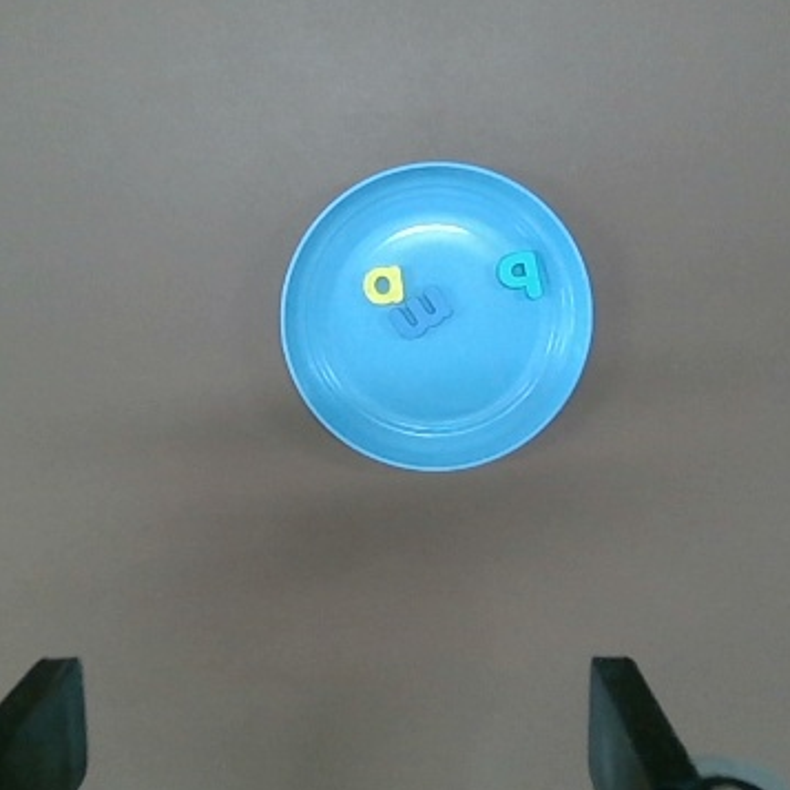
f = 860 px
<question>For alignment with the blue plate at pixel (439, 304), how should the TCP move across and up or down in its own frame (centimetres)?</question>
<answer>It's 3.9 cm to the right and 5.9 cm up in the gripper's frame.</answer>
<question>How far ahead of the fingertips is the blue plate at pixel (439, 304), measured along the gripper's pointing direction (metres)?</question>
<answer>0.404 m more.</answer>
